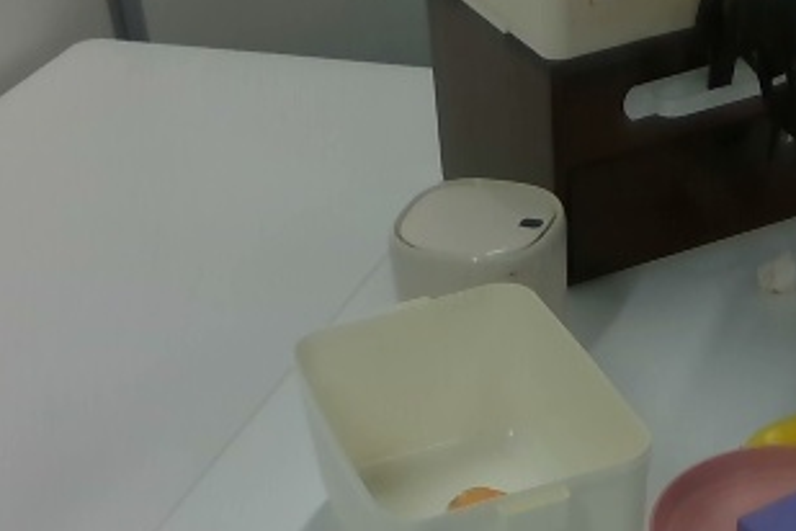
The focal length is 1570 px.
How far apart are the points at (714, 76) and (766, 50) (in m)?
0.100
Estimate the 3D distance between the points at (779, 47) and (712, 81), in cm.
12.2
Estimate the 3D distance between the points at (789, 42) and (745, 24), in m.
0.037
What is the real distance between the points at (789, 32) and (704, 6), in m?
0.114
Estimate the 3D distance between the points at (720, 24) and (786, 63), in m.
0.109
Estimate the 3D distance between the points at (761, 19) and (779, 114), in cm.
8.8
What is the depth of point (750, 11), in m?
1.188
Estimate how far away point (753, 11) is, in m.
1.186
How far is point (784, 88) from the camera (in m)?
1.243
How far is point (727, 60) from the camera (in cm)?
132.0
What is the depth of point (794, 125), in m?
1.234
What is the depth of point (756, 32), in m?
1.200
